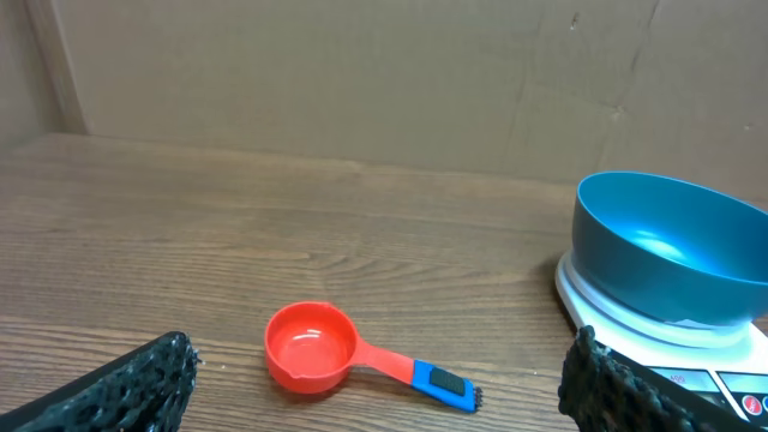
Is the white scale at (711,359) to the gripper's left or to its right?
Answer:
Right
Is the bowl at (670,239) to the gripper's left or to its right?
Answer:
Right
How deep is the bowl at (670,239) relative to the fingertips, in the gripper's pointing direction? No need to be exact.
Answer:
26 centimeters
From the fingertips, how far forward (along the gripper axis) is the white scale? No need to be exact.
Answer:
14 centimeters
